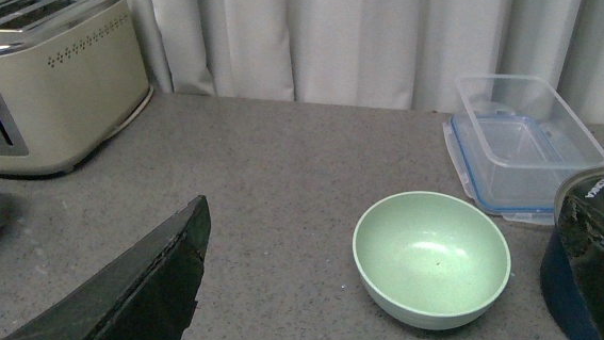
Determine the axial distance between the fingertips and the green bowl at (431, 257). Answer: 0.213 meters
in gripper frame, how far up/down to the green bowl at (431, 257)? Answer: 0.264 meters down
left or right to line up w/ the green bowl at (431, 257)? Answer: Right
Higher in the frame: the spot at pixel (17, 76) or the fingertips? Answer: The spot at pixel (17, 76)
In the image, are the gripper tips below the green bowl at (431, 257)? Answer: No
